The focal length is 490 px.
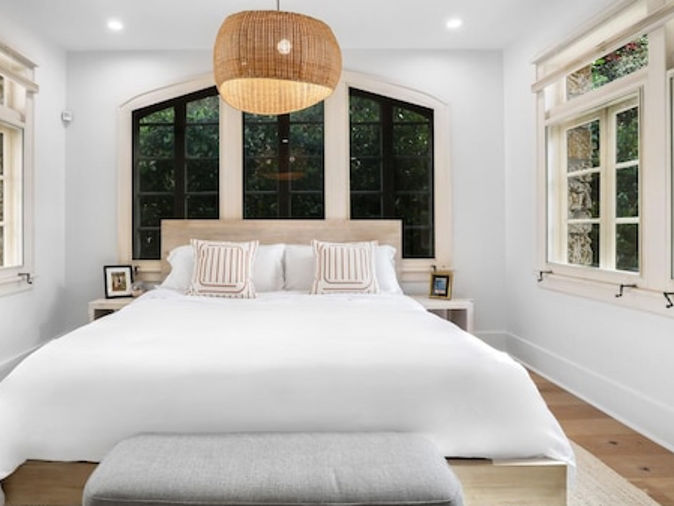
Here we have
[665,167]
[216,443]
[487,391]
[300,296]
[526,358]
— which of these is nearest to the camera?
[216,443]

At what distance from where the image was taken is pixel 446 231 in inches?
165

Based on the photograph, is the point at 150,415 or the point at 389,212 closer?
the point at 150,415

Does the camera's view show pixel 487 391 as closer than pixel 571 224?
Yes

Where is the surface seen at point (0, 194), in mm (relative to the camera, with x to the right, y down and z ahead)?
(-2251, -390, 3049)

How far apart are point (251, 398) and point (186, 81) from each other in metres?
3.09

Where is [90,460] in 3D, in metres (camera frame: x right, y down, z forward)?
(-0.81, 0.68, 1.55)

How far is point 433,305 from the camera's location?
3.69m

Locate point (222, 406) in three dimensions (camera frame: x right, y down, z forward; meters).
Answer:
(-0.38, 0.51, 1.62)

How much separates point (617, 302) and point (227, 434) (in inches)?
92.3

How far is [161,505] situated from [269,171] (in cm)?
310

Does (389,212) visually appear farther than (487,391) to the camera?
Yes

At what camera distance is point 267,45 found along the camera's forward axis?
2139 mm

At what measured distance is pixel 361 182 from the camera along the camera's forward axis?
4.13 m

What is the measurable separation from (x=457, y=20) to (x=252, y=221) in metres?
2.11

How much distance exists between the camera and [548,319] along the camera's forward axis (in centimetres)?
364

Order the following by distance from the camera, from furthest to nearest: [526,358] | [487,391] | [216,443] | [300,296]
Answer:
[526,358], [300,296], [487,391], [216,443]

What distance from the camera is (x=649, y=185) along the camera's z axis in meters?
2.68

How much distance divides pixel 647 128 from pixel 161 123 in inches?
131

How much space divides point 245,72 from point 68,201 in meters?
2.48

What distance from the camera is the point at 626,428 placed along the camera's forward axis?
2787mm

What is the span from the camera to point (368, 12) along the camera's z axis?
3.38 m

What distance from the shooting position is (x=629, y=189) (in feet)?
9.69
